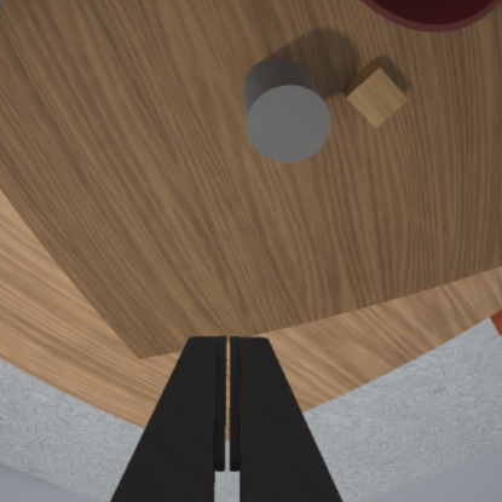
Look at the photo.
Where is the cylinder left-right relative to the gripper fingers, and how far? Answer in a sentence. The lateral offset of the cylinder from the gripper fingertips is 27 mm to the right.
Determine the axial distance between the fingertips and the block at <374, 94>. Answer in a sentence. Moving straight along its axis, the tool tip reaches the level of the block at <374, 94> after 177 mm.
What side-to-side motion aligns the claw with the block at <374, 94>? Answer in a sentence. The horizontal offset in the image from the tool tip to the block at <374, 94> is 89 mm to the right.
